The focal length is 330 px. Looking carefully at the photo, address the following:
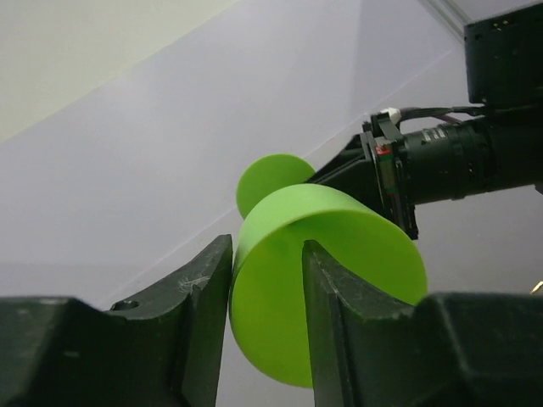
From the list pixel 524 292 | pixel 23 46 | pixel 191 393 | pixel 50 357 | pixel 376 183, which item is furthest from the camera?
pixel 23 46

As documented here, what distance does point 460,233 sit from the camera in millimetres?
631

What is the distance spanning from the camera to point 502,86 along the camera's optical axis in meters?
0.207

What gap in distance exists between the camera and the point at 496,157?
0.221 metres

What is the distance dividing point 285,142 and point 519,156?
45.2 cm

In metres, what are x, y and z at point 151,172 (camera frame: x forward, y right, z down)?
(0.609, -0.221, -0.060)

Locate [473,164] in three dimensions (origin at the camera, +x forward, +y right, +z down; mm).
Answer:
(225, 138, -27)

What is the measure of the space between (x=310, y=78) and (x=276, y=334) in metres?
0.615

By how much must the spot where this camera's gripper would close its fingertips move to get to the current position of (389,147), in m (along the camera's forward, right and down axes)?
(0.067, 0.079, -0.055)

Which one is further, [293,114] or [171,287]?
[293,114]

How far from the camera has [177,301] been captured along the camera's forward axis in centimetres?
7.5

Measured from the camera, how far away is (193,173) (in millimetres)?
615

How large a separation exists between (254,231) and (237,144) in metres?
0.510

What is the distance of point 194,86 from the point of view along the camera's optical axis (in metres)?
0.650

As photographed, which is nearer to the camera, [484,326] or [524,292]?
[484,326]

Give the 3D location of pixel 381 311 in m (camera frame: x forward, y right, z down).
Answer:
(0.068, 0.023, 0.022)

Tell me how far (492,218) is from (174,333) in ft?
2.414

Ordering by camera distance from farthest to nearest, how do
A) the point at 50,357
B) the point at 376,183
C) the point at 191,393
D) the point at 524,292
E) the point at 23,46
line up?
the point at 23,46 → the point at 524,292 → the point at 376,183 → the point at 191,393 → the point at 50,357

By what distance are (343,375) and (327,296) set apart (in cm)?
1.9

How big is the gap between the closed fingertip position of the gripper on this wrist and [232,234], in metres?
0.453

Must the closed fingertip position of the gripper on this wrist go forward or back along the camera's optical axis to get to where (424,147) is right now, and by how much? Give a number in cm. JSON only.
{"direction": "forward", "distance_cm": 8.3}

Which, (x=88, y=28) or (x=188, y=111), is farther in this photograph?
(x=88, y=28)

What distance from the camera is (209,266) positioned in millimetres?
105

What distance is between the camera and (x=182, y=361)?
0.066m

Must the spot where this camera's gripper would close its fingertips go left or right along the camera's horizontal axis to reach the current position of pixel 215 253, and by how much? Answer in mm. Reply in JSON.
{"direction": "left", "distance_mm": 18}

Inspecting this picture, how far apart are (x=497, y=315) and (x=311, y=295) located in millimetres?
83

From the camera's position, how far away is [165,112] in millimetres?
635
